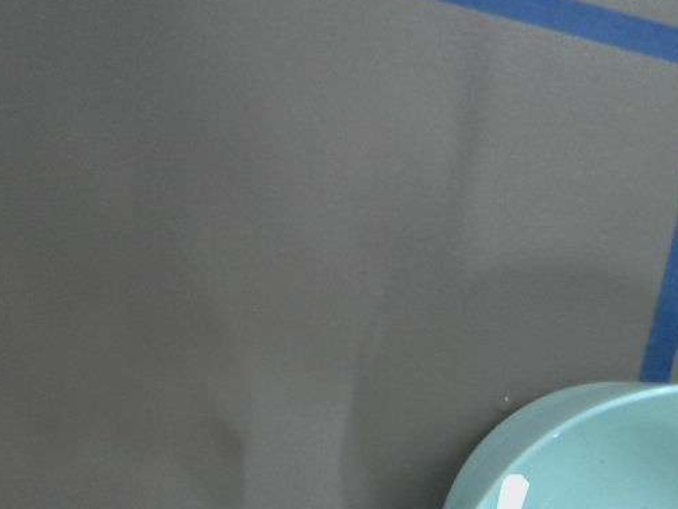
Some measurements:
**Straight-line distance, the spot at pixel <598, 438> to the spot at pixel <235, 389>? I need it in cm. No need to be exact.**
Roughly 10 cm.

**From this vantage point, how far off is the spot at pixel <598, 438>? I need it in cm. No need to be exact.**
Roughly 18 cm.

**Find the depth of the spot at pixel <0, 349>. I need it in cm. No need to be exact.**
Roughly 17 cm.

**How far does the camera sit from the spot at pixel <24, 358>? I need it in cm. No need to be exact.**
Roughly 17 cm.

